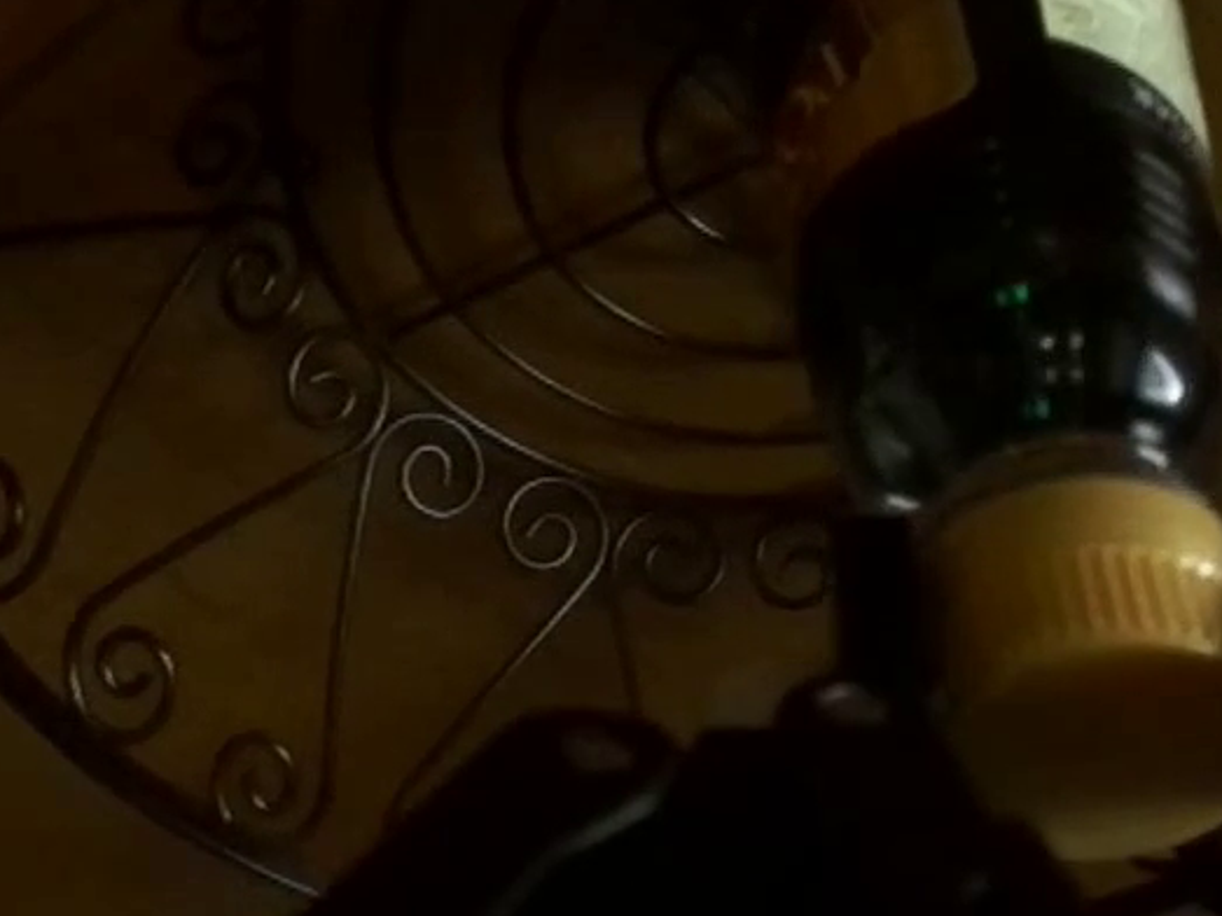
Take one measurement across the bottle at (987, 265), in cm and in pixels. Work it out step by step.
True size ≈ 4.8 cm
Edges: (796, 288), (1216, 239)
Size in the image = √((1216 − 796)² + (288 − 239)²) = 423 px
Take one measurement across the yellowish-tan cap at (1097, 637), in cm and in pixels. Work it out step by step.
True size ≈ 3.6 cm
Edges: (1074, 478), (1130, 854)
Size in the image = √((1130 − 1074)² + (854 − 478)²) = 380 px
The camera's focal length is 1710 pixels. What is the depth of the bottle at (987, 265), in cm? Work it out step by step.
Distance = focal length × true size ÷ size in the image = 1710 × 4.8 ÷ 423 = 19.4 cm
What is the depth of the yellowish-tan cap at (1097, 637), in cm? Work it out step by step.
Distance = focal length × true size ÷ size in the image = 1710 × 3.6 ÷ 380 = 16.2 cm
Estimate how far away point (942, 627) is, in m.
0.16
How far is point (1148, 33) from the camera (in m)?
0.21
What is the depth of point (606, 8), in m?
0.34
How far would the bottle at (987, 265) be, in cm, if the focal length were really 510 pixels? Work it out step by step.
Distance = focal length × true size ÷ size in the image = 510 × 4.8 ÷ 423 = 5.8 cm
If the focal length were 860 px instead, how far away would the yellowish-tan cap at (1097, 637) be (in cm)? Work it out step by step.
Distance = focal length × true size ÷ size in the image = 860 × 3.6 ÷ 380 = 8.1 cm
